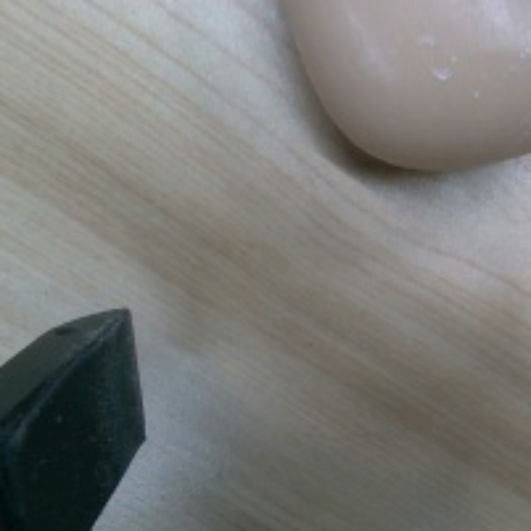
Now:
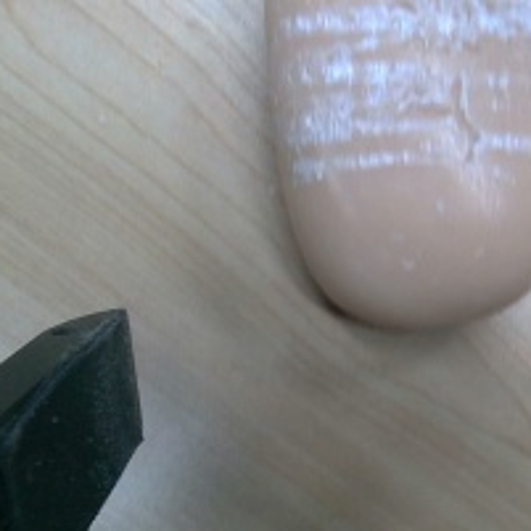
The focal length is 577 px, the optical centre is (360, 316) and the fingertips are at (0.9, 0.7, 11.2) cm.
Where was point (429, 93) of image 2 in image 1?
out of view
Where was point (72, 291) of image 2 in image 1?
[60, 172]
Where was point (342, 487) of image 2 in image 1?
[384, 375]
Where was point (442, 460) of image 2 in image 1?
[495, 338]
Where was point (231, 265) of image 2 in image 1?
[235, 125]
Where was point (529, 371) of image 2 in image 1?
out of view
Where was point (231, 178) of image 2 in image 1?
[229, 25]
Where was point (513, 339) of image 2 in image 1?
out of view
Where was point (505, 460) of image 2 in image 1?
out of view
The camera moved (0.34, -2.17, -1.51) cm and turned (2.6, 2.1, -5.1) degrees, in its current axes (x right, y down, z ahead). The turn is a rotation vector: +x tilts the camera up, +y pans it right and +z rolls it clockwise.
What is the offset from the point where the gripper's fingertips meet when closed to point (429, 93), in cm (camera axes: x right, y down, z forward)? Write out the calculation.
In image 1: out of view, so can't triangulate
Depth by eye ≈ 9.5 cm
Right of the camera = (x − centre x) × depth / focal length = (429 − 360) × 9.5 / 577 = 1.1 cm
Down from the camera = (y − centre y) × depth / focal length = (93 − 316) × 9.5 / 577 = -3.7 cm
Offset = (right, down, depth) − fingertips = (1.1, -3.7, 9.5) − (0.9, 0.7, 11.2) = (0.2, -4.4, -1.7) cm
Between the fingers? no
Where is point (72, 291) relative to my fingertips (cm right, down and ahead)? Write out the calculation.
In image 1: (60, 172)
Lens distortion: small
Without the rotation = (60, 172) rotated by (-2.6, -2.1, 5.1) degrees = (49, 170)
Disparity in y = 170 − 291 = -121 px
Pixels from centre = 170 − 316 = -146 px
Depth = (focal length × move down − pixels from centre × move ahead) / disparity = (577 × (-2.17) − (-146) × (-1.51)) / (-121) = (-1252.09 − 220.46) / (-121) = -1472.55 / (-121) = 12.2 cm
Right of the camera = (x − centre x) × depth / focal length = (72 − 360) × 12.2 / 577 = -6.1 cm
Down from the camera = (y − centre y) × depth / focal length = (291 − 316) × 12.2 / 577 = -0.5 cm
Offset = (right, down, depth) − fingertips = (-6.1, -0.5, 12.2) − (0.9, 0.7, 11.2) = (-7.0, -1.2, 1.0) cm
Between the fingers? no
